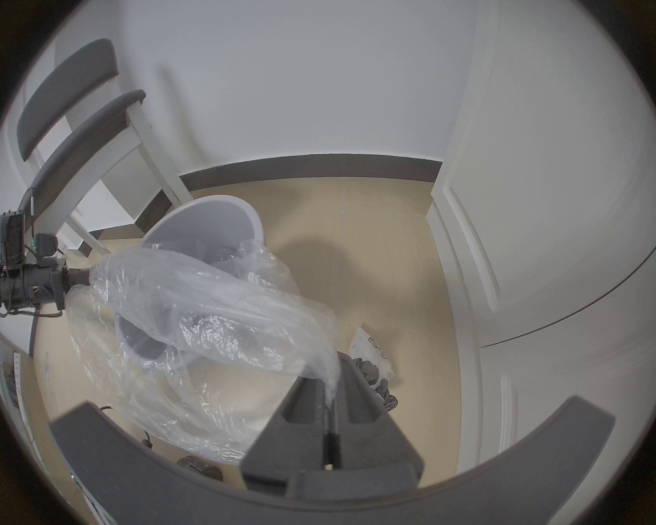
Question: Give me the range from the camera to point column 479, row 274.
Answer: 24.3 cm.

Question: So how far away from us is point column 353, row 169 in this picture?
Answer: 59.9 cm.

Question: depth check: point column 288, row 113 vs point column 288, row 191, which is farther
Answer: Point column 288, row 191.

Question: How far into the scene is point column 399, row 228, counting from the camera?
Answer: 48.0 cm.

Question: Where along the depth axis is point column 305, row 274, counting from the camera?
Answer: 41.7 cm.

